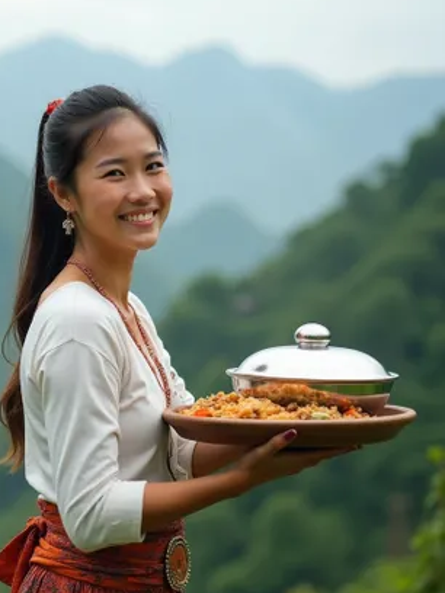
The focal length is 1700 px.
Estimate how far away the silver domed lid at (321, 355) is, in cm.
222.3
